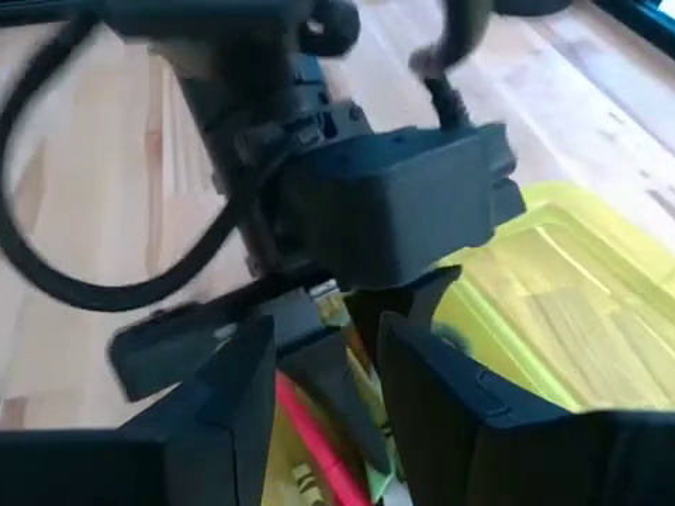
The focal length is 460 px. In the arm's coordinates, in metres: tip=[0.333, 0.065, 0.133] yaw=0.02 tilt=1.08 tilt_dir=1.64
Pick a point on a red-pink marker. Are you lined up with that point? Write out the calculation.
Red-pink marker: at (307, 439)
Going straight down, the gripper lands at: (330, 482)
Error right in the image ≈ -0.010 m
Error up in the image ≈ 0.020 m
Image right, in the arm's axes = (cos(yaw), sin(yaw)) = (cos(0.02), sin(0.02)) = (1.000, 0.020)
Image up, in the arm's axes = (-sin(yaw), cos(yaw)) = (-0.020, 1.000)
Move = error right · image right + error up · image up = -0.010 · (1.000, 0.020) + 0.020 · (-0.020, 1.000) = (-0.010, 0.020) m
Target = tip + move = (0.333, 0.065) + (-0.010, 0.020) = (0.323, 0.085) m
Length of the move = √((-0.010)² + 0.020²) = 0.022 m
Lined up (within 0.02 m)? 0.022 ≥ 0.02, so no
